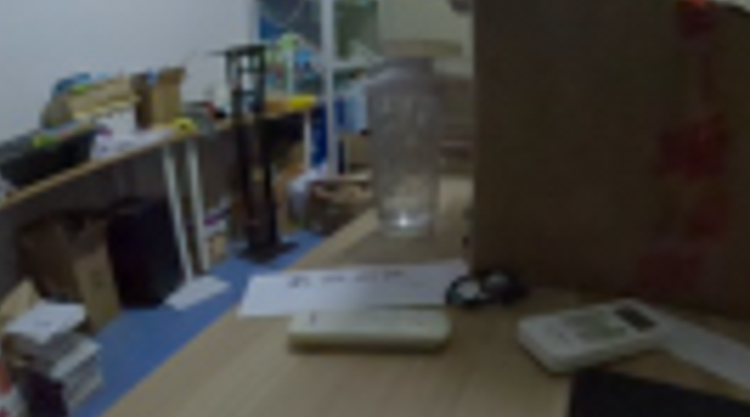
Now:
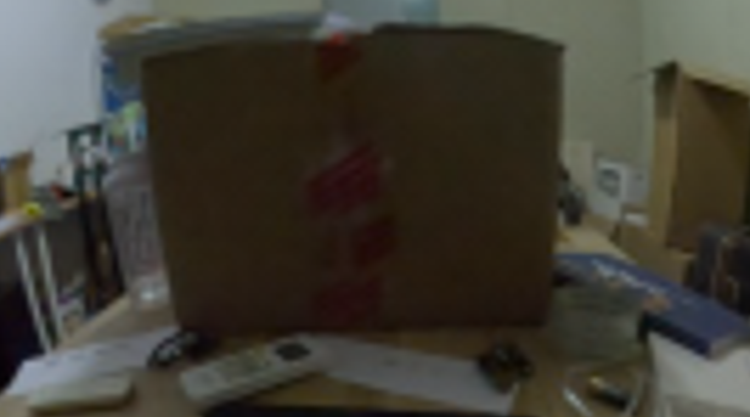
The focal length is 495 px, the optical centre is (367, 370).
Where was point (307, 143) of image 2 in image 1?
[664, 95]
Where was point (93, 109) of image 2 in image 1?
[244, 34]
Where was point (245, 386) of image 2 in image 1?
[605, 350]
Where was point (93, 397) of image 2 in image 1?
[395, 335]
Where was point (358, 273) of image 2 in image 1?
[686, 245]
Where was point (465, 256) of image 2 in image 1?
out of view
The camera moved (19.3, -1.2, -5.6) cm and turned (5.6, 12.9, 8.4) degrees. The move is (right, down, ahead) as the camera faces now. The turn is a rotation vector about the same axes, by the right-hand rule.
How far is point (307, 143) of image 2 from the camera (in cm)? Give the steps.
Same point in image 1: (664, 95)
Lens distortion: too large to triangulate
Estimated depth: about 42.4 cm
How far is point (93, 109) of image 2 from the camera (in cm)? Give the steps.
Same point in image 1: (244, 34)
Lens distortion: too large to triangulate
Estimated depth: about 280.2 cm
